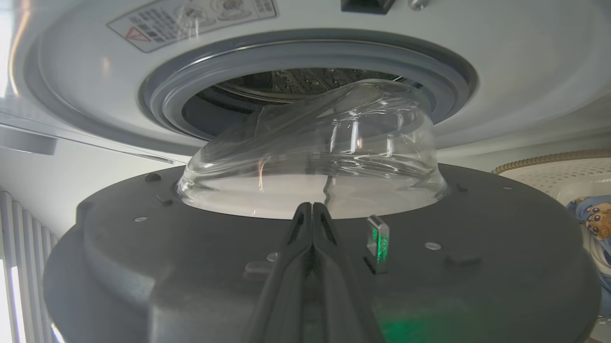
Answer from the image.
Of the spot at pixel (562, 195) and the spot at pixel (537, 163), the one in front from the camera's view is the spot at pixel (537, 163).
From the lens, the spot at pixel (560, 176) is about 0.38 m away.
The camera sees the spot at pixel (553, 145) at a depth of 0.33 m.
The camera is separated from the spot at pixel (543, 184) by 0.40 m.
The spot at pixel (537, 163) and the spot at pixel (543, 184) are 0.10 m apart.
